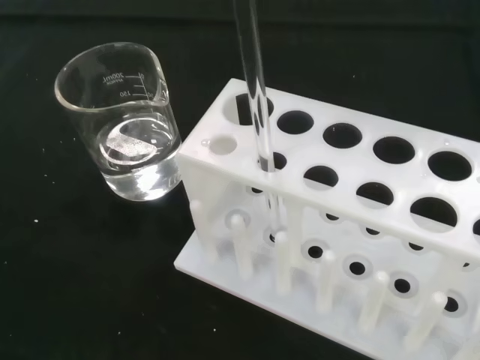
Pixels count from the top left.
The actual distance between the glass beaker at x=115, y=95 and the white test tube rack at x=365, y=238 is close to 20 cm.
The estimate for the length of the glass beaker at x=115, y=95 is 11 cm.
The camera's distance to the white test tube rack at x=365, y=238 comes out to 31 cm.
